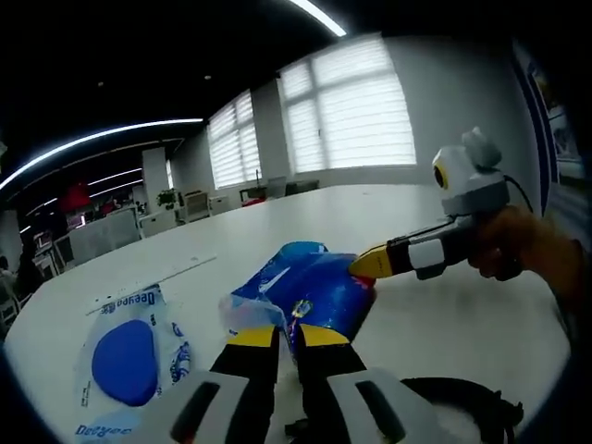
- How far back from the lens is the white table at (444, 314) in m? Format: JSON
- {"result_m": 0.13}
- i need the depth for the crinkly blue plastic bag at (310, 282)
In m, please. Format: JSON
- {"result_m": 0.16}
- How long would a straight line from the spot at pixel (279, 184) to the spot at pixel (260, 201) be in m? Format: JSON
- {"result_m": 0.36}
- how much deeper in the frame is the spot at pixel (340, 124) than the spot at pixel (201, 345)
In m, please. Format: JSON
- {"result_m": 1.90}
